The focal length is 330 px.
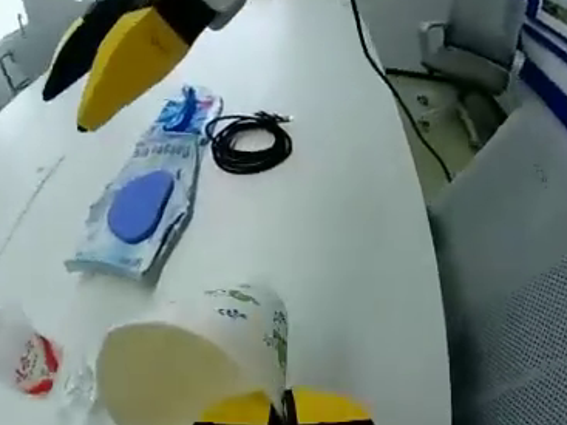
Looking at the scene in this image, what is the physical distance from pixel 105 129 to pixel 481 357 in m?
0.642

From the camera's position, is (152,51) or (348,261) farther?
(348,261)

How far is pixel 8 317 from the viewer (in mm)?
150

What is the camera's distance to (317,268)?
0.999ft

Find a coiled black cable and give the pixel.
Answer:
[249, 141]

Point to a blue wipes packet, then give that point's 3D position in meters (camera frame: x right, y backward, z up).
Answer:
(144, 195), at (-0.169, -0.371, 0.023)

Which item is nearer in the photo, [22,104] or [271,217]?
[271,217]

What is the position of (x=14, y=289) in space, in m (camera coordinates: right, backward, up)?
(-0.343, -0.299, -0.087)

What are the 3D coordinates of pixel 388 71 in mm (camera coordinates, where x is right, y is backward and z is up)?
(781, -2203, 1073)

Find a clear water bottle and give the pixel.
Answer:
(0, 342)

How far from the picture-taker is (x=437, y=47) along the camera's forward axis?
5.323 feet

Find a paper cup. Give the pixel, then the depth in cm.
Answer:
[186,370], 8.7 cm

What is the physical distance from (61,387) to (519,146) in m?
0.428

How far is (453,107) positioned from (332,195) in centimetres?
189.5

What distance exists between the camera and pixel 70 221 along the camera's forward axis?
369 millimetres

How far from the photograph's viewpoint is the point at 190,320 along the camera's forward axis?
0.091 metres

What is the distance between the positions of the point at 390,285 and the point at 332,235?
0.078 meters

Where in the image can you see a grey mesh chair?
(553, 311)

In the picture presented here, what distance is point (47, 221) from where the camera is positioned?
37.4 cm

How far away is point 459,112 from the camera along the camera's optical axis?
175.3cm

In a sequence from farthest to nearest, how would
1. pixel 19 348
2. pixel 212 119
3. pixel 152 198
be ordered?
pixel 212 119 > pixel 152 198 > pixel 19 348

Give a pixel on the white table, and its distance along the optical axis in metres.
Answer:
(306, 265), 0.307 metres

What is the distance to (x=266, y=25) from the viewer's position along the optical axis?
880 millimetres
